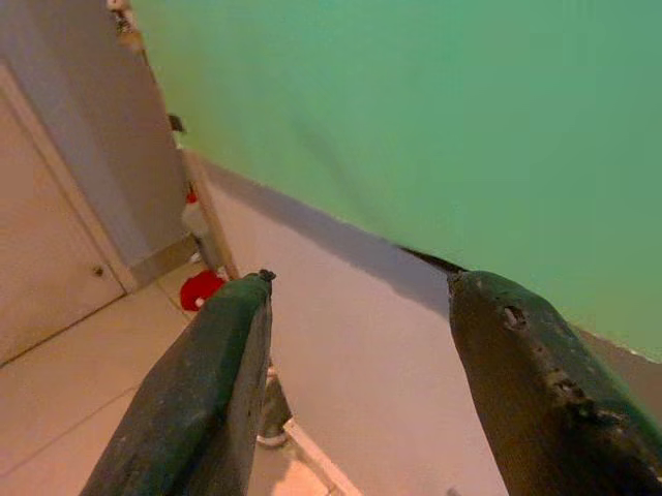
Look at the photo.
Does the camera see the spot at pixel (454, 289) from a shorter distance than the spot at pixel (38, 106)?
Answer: Yes.
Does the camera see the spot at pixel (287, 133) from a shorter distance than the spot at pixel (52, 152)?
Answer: Yes.
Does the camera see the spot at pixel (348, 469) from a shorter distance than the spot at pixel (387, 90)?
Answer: No.
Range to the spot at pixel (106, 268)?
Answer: 1.253 metres.
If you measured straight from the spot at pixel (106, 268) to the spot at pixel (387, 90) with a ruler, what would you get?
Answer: 1.261 metres.
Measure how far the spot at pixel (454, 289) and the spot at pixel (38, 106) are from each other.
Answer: 1.229 metres.
